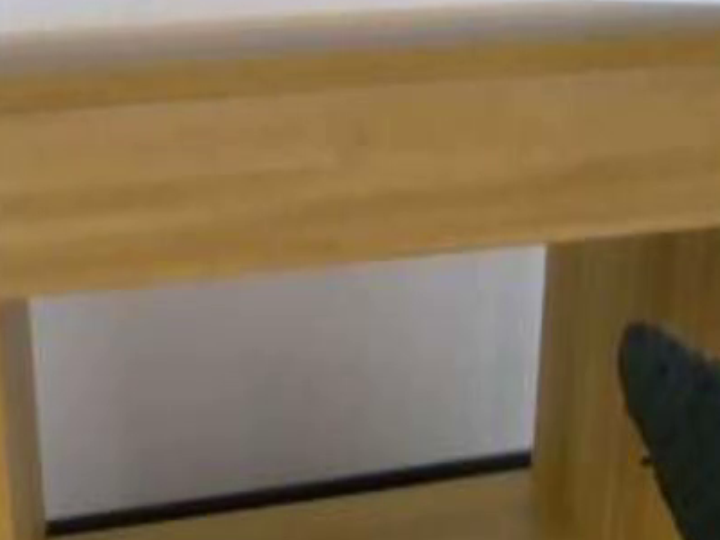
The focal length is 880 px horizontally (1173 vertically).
### how far is it pixel (688, 247) to the small shelf at pixel (413, 144)
I need it in centimeters. No need to be exact.
about 35 centimetres

### Camera distance of pixel (679, 56)? I need it in centimeters. No need to be exact.
about 55 centimetres

### Camera-wise, pixel (425, 317) or the small shelf at pixel (413, 144), which is closer?
the small shelf at pixel (413, 144)

### Find the depth of pixel (490, 386). I need it in centimeters. No need to be exact.
about 116 centimetres

### Estimate the real-world distance between pixel (490, 386) and pixel (204, 126). I need it in centimeters. No need to be exact.
about 76 centimetres

